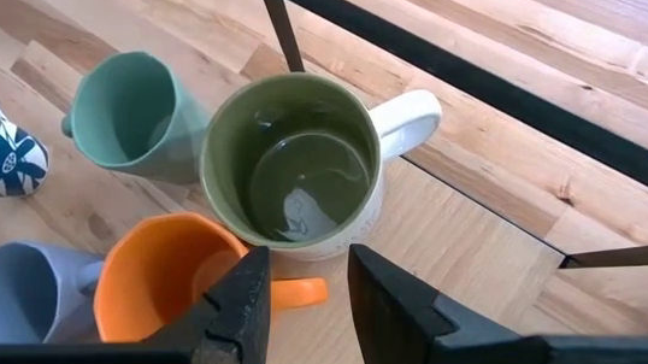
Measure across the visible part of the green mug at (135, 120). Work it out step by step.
Real size ≈ 8.9 cm
Edges: (124, 172), (151, 55)
Size in pixels = √((151 − 124)² + (172 − 55)²) = 120 px
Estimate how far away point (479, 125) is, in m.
0.310
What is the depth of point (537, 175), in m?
0.293
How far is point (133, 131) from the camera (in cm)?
34.5
